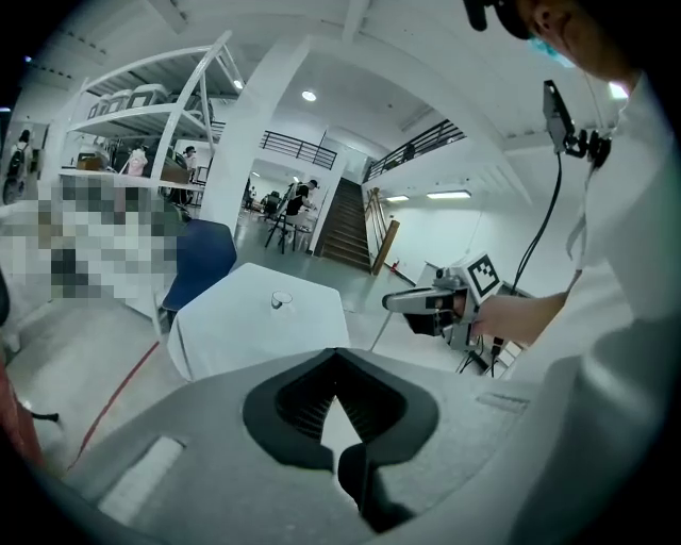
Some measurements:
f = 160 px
pixel [321, 126] z-depth - 16.7 ft
pixel [352, 306] distance from lens - 6.6 ft
distance from camera to pixel [242, 241] - 8.8 ft
pixel [375, 157] distance from viewpoint - 18.9 ft
pixel [439, 178] camera distance - 9.8 ft
far object pixel [209, 369] vs pixel [382, 192] - pixel [382, 192]
